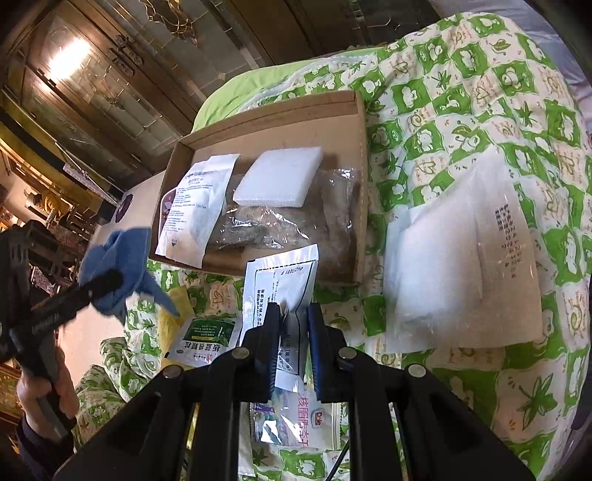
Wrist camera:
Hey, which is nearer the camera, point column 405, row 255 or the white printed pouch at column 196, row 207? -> point column 405, row 255
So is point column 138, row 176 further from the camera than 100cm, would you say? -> yes
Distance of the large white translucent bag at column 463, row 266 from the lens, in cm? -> roughly 10.5cm
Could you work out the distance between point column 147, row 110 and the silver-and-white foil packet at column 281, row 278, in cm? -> roughly 158.5cm
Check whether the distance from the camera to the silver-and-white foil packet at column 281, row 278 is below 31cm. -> yes
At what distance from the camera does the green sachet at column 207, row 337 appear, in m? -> roughly 0.219m
